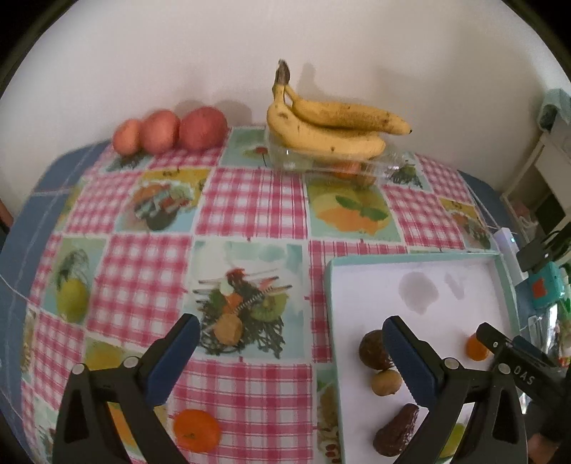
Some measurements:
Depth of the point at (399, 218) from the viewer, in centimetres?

25.3 centimetres

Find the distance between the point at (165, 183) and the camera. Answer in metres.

0.248 metres

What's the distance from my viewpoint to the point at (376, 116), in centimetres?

23.1 centimetres

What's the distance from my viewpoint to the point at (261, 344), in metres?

0.171 metres

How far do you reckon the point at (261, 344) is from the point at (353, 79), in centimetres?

39.3 centimetres

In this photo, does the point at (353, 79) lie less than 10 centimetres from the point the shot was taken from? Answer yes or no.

No

